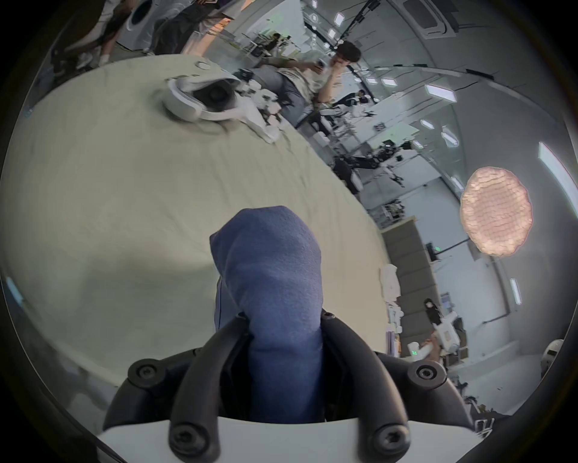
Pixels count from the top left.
Question: How far apart, point to point, are the spot at pixel <238, 345> and the spot at pixel <279, 184>, in m? Just the number.
Answer: 0.516

Question: Camera-to-spot at pixel <238, 345> range, in m? Just the number.
Answer: 0.065

Question: From the camera, how far is the spot at pixel <427, 326>, in m? Just the number.
Answer: 0.796

